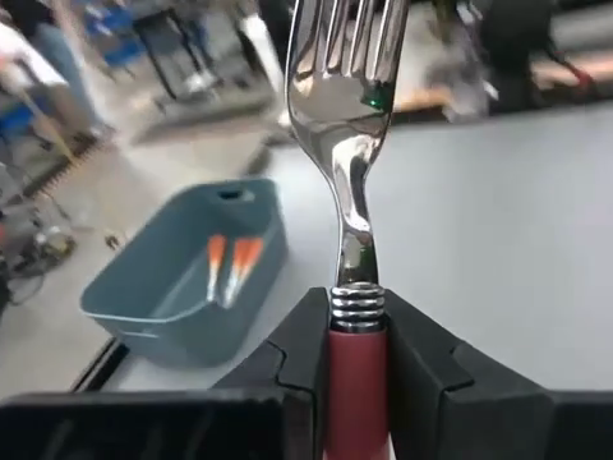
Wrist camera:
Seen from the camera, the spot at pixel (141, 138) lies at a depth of 13 feet.
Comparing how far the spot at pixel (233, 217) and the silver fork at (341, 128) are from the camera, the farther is the spot at pixel (233, 217).
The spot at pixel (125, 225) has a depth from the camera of 9 feet.
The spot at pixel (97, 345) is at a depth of 6 feet.
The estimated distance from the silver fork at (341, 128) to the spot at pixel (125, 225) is 9 feet.
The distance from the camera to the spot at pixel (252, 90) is 14 feet.
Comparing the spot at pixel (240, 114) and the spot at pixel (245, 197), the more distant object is the spot at pixel (240, 114).
